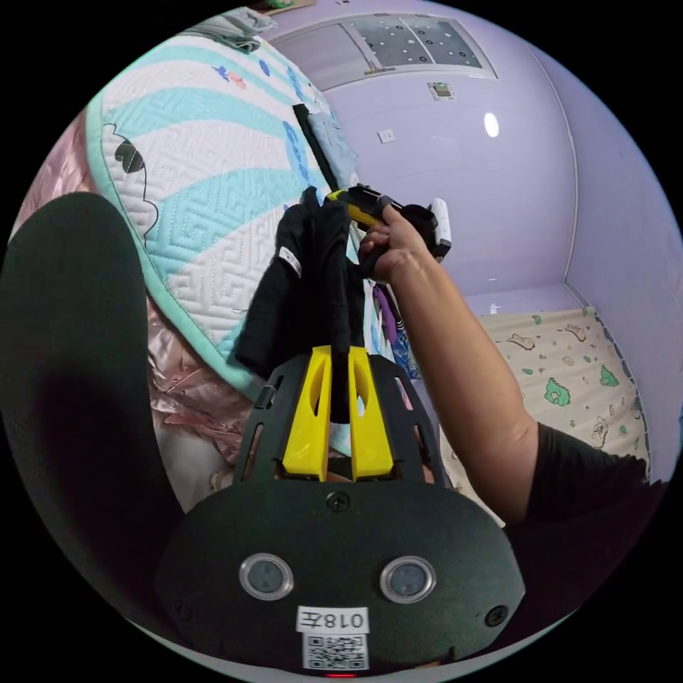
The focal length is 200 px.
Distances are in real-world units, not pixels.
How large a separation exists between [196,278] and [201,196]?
9.5 cm

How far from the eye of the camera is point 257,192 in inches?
8.80

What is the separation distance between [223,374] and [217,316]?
0.08 m

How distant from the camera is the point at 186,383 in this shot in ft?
0.78

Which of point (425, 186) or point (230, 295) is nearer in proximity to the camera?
point (230, 295)

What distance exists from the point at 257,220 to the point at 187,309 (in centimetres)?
15.2

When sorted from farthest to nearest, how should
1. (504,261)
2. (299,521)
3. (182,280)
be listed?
(504,261) → (182,280) → (299,521)

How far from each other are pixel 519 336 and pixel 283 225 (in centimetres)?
220.4

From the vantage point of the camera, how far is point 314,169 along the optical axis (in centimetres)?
51.0

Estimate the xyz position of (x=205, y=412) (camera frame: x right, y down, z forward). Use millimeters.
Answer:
(-275, 128, 328)

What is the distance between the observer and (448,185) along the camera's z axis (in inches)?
55.06

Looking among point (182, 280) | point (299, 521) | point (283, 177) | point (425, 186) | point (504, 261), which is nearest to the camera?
point (299, 521)

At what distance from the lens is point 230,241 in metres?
0.19

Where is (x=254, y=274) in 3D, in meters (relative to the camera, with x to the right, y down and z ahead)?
(-0.115, -0.094, 0.231)

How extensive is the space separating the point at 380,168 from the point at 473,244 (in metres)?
1.28

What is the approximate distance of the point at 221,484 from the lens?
611 mm

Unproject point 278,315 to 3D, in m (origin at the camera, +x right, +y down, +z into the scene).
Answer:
(-0.088, -0.043, 0.258)

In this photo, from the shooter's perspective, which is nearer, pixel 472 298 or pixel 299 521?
pixel 299 521

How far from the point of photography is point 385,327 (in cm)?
117.3

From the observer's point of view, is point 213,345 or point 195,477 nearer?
point 213,345

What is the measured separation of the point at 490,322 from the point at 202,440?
2489 millimetres

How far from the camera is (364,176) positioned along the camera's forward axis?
1.48 m

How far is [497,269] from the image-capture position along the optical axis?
6.333 ft
